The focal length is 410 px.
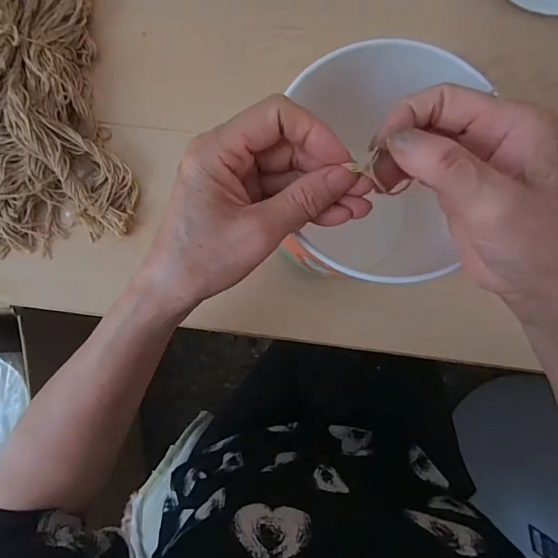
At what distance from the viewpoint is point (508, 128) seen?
0.222 meters

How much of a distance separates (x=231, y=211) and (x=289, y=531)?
0.213 meters

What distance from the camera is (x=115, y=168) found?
1.268ft

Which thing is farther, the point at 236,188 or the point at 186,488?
the point at 186,488

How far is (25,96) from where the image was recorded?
35.6 centimetres

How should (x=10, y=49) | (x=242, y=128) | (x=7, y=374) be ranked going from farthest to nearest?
(x=7, y=374), (x=10, y=49), (x=242, y=128)

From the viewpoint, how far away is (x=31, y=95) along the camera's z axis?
1.189ft

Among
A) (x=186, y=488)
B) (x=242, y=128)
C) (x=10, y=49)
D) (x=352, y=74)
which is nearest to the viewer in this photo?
(x=242, y=128)

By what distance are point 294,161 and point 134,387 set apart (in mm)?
180

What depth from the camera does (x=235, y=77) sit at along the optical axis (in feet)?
1.381

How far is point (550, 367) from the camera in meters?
0.294

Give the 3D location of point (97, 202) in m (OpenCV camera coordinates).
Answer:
(-0.180, -0.075, 0.382)

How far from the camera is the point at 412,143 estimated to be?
22.2cm

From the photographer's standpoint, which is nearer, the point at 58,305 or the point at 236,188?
the point at 236,188

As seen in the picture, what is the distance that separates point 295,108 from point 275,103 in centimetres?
1.1

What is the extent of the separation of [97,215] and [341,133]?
0.775ft

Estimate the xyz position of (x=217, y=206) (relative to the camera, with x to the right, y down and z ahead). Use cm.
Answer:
(-3.4, -3.8, 21.2)

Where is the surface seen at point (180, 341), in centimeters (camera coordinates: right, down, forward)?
(-28.2, 17.1, 110.1)

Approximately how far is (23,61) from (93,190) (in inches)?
5.22

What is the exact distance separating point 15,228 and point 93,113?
0.139m

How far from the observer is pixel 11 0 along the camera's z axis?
1.167 ft

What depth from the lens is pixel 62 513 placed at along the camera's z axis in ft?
0.901

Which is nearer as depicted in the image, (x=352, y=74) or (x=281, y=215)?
(x=281, y=215)
